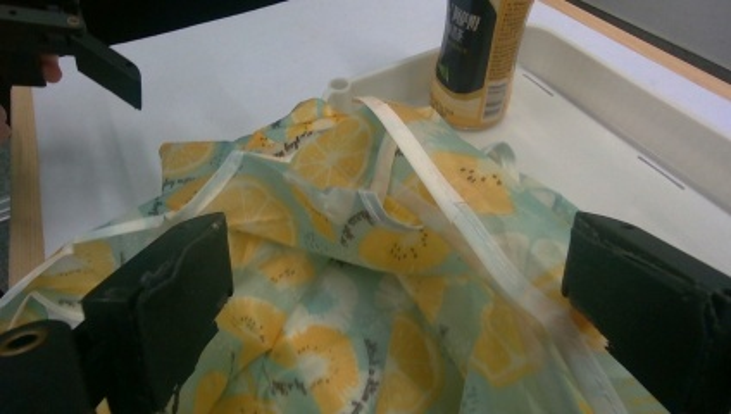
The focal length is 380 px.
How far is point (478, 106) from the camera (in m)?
0.266
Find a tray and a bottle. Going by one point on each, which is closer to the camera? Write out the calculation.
Tray: pixel (602, 142), depth ≈ 27.7 cm
Bottle: pixel (485, 21), depth ≈ 22.2 cm
Compare the depths: 22.2 < 27.7
Closer: bottle
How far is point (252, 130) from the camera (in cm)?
29.8
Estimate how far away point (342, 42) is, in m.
0.372
